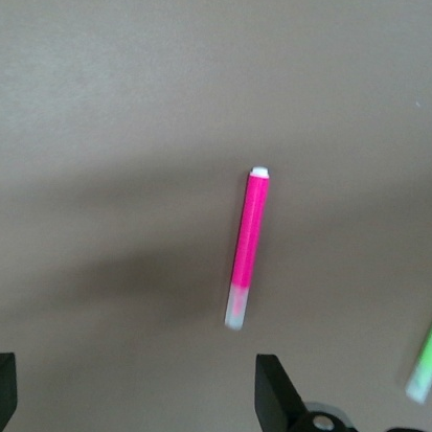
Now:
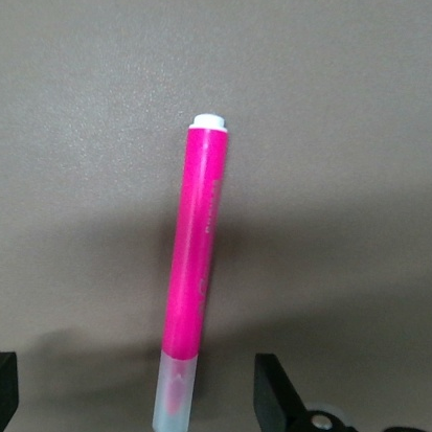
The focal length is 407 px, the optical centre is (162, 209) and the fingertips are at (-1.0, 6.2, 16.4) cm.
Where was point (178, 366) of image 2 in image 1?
[241, 290]
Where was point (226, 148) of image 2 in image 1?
[269, 187]
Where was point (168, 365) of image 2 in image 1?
[236, 290]
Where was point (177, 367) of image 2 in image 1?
[240, 291]
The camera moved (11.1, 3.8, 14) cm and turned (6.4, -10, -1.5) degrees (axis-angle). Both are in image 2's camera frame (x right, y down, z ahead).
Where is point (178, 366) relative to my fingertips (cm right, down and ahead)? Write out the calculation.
Same point in image 1: (241, 290)
Lens distortion: small
Corrected for the turn = (241, 290) rotated by (-6.4, 10, 1.5) degrees = (319, 347)
Disparity in x = 319 − 178 = 141 px
Pixels from centre = 319 − 162 = 157 px
Depth = (focal length × move right − pixels from centre × move ahead) ÷ disparity = (407 × 11.1 − 157 × 14) ÷ 141 = (4517.7 − 2198) ÷ 141 = 2319.7 ÷ 141 = 16.5 cm
Right of the camera = (x − centre x) × depth ÷ focal length = (178 − 162) × 16.5 ÷ 407 = 0.6 cm
Down from the camera = (y − centre y) × depth ÷ focal length = (366 − 209) × 16.5 ÷ 407 = 6.4 cm
Offset = (right, down, depth) − fingertips = (0.6, 6.4, 16.5) − (-1.0, 6.2, 16.4) = (1.6, 0.2, 0.1) cm
Is that point where the fingertips would close? yes
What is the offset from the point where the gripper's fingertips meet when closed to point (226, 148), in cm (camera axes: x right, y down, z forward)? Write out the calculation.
Same point in image 1: (269, 187)
Lens distortion: small
Corrected for the turn = (269, 187) rotated by (-6.4, 10, 1.5) degrees = (350, 237)
Disparity in x = 350 − 226 = 124 px
Pixels from centre = 350 − 162 = 188 px
Depth = (focal length × move right − pixels from centre × move ahead) ÷ disparity = (407 × 11.1 − 188 × 14) ÷ 124 = (4517.7 − 2632) ÷ 124 = 1885.7 ÷ 124 = 15.2 cm
Right of the camera = (x − centre x) × depth ÷ focal length = (226 − 162) × 15.2 ÷ 407 = 2.4 cm
Down from the camera = (y − centre y) × depth ÷ focal length = (148 − 209) × 15.2 ÷ 407 = -2.3 cm
Offset = (right, down, depth) − fingertips = (2.4, -2.3, 15.2) − (-1.0, 6.2, 16.4) = (3.4, -8.5, -1.2) cm
Is that point where the fingertips would close? no
